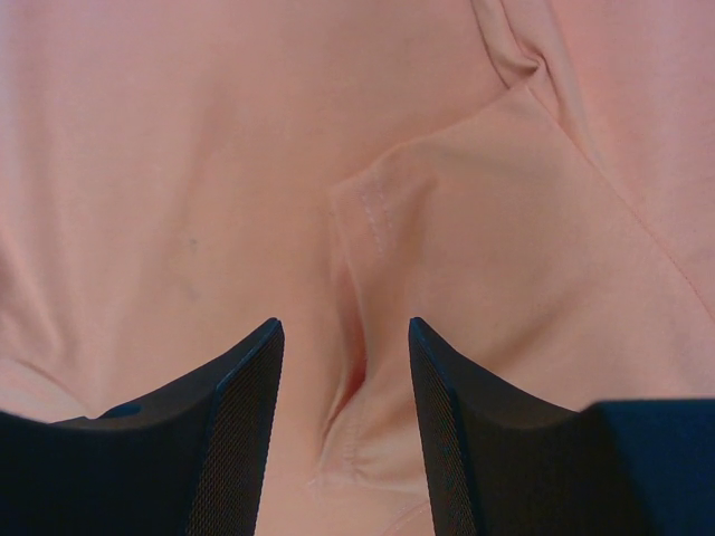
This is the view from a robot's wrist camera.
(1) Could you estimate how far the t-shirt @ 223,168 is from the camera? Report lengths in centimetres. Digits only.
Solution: 17.7
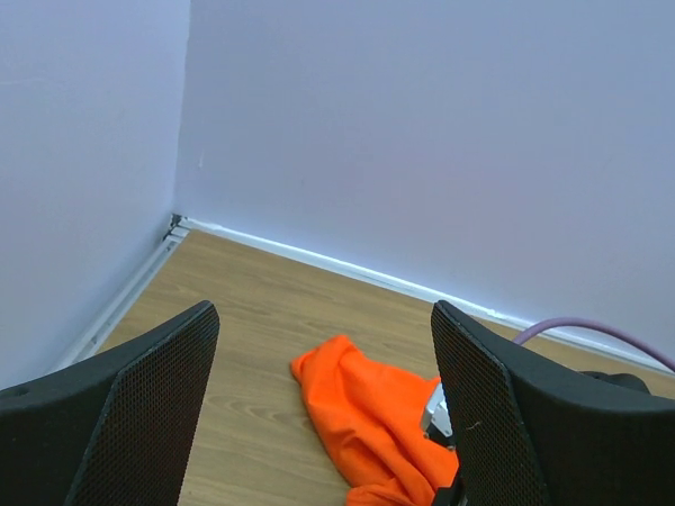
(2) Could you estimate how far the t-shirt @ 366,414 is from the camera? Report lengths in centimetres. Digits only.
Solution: 51.2
